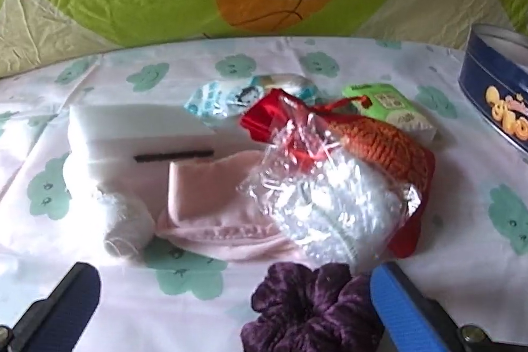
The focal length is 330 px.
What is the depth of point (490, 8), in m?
0.337
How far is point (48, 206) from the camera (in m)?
0.197
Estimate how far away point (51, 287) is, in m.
0.152
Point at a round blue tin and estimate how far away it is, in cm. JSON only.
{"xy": [508, 114], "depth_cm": 21.9}
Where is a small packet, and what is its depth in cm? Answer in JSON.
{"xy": [387, 105], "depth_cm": 22.0}
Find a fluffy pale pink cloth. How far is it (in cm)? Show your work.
Position in the image: (206, 218)
Opposite edges: (224, 158), (229, 261)
Apparent size = √((229 − 224)² + (261 − 158)²) = 103 px
Physical size ≈ 5.7 cm
Distance from the camera = focal length × physical size / apparent size = 330 × 5.7 / 103 = 18.3 cm
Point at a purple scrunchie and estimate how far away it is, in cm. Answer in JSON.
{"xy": [316, 330], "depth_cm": 10.5}
